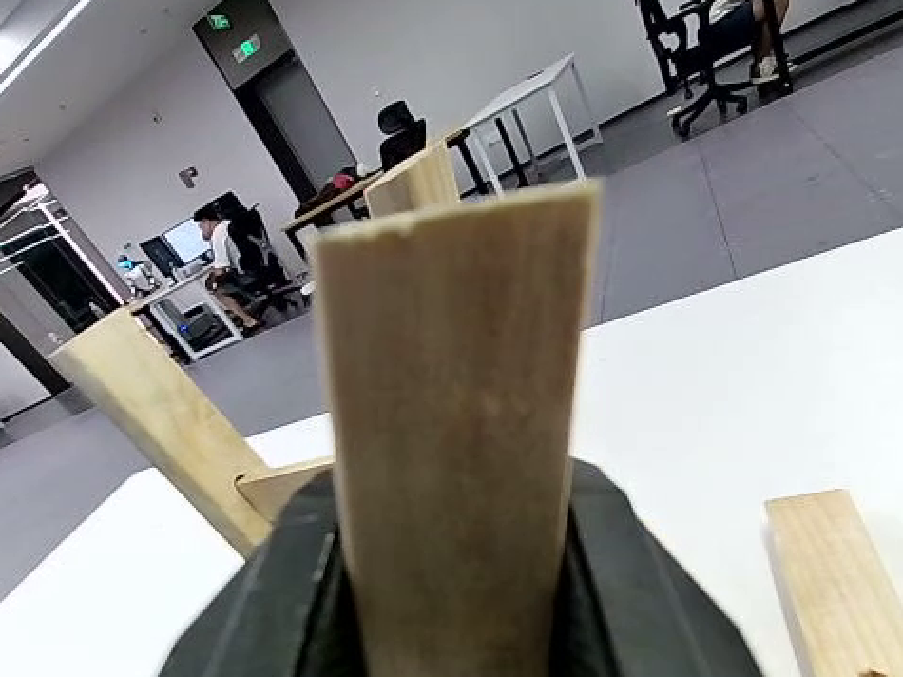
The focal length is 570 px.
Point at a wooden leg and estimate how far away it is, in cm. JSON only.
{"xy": [449, 309], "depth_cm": 5.4}
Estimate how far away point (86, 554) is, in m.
0.689
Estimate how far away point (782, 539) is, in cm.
25.4
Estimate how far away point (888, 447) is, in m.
0.289
